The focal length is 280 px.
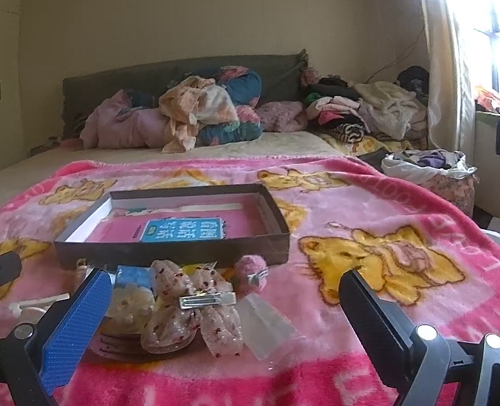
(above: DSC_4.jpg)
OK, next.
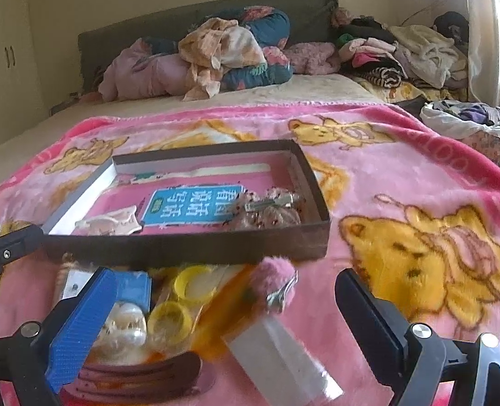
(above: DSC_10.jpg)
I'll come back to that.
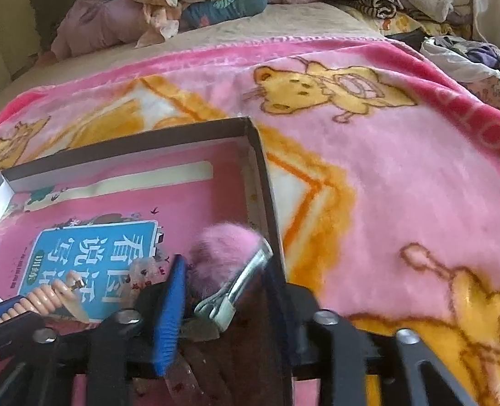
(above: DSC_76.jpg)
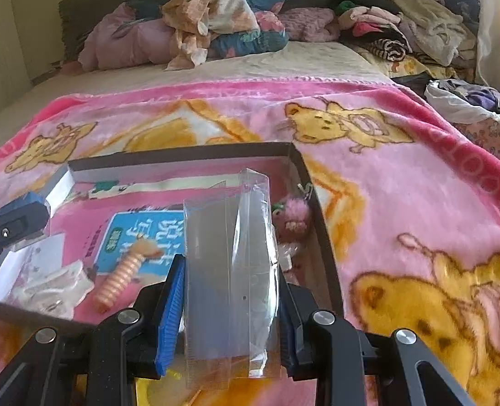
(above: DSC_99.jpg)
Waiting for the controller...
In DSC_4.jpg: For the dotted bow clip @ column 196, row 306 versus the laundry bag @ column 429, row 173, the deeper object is the laundry bag.
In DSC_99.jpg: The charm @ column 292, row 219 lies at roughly 23.3 cm from the camera.
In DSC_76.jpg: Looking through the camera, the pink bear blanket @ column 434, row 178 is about 20.5 cm away.
